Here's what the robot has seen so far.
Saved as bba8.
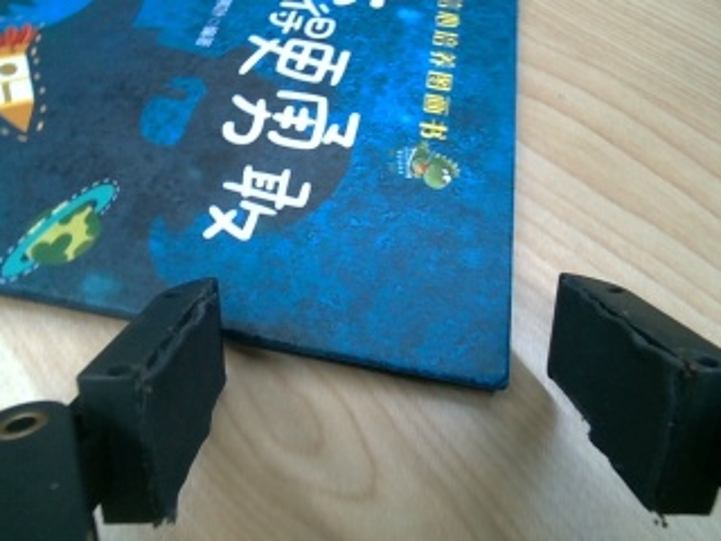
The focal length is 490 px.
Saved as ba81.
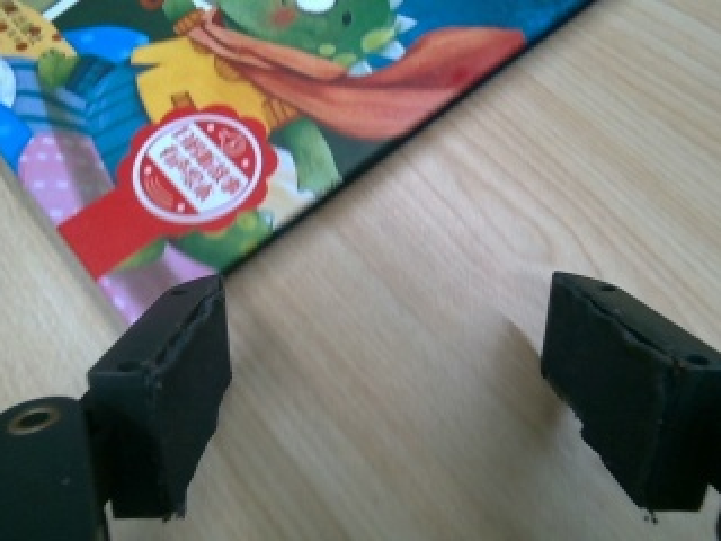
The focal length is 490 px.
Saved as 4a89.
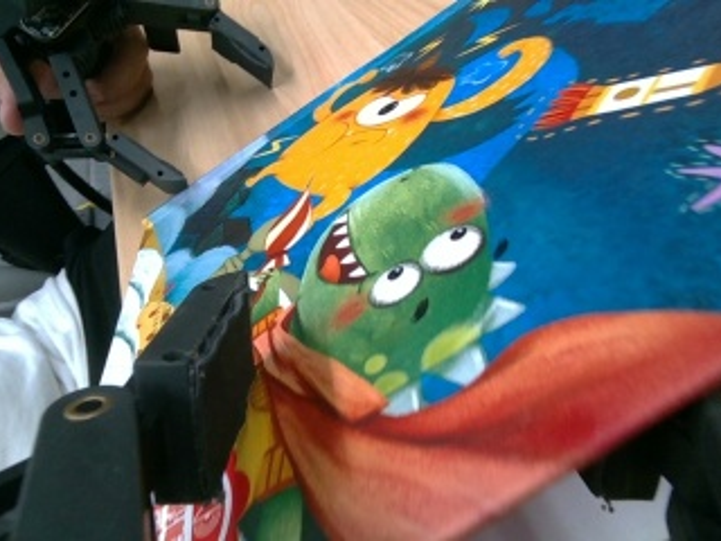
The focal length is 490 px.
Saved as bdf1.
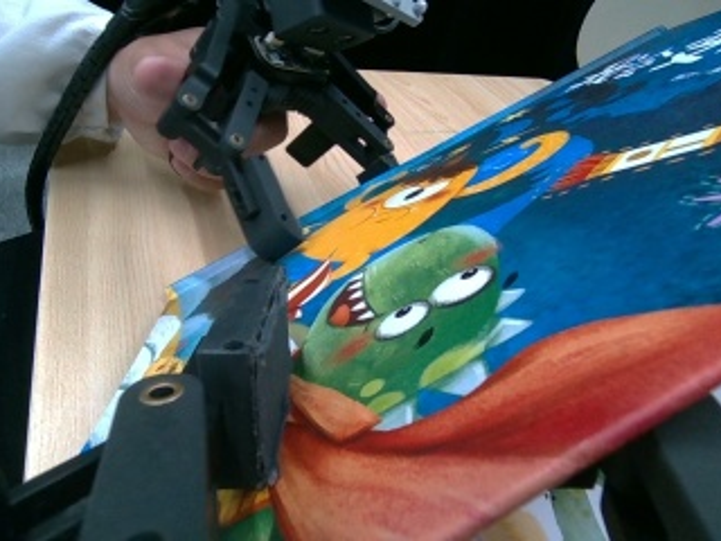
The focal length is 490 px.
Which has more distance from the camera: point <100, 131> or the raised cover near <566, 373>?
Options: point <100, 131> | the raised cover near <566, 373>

point <100, 131>

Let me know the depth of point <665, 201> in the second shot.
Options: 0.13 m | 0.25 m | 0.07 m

0.13 m

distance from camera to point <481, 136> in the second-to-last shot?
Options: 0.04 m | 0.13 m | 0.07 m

0.13 m

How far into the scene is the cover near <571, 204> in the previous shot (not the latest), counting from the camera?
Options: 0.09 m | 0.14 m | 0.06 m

0.09 m

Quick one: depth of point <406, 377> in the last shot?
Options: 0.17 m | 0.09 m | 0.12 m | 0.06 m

0.09 m

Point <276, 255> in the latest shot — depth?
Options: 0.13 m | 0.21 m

0.21 m

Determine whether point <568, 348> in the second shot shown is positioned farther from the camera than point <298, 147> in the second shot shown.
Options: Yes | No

No

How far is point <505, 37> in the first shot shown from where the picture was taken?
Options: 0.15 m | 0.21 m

0.15 m

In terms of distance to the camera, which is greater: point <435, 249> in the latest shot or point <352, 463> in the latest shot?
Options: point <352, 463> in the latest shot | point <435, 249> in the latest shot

point <435, 249> in the latest shot

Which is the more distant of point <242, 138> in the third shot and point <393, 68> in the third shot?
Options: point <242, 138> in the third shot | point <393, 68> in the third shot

point <242, 138> in the third shot

